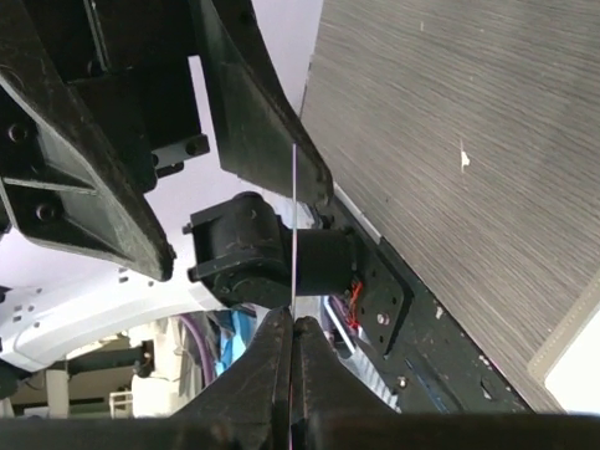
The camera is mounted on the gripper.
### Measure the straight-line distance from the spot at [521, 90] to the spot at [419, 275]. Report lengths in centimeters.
15.9 cm

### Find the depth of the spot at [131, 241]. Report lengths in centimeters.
16.9 cm

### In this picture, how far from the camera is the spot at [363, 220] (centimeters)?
50.7 cm

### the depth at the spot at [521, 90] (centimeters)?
31.8 cm

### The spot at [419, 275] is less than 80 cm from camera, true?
yep

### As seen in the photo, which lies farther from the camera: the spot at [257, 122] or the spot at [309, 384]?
the spot at [257, 122]

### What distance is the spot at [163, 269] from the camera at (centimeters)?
16.0 cm

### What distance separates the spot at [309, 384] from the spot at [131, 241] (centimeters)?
9.9 cm

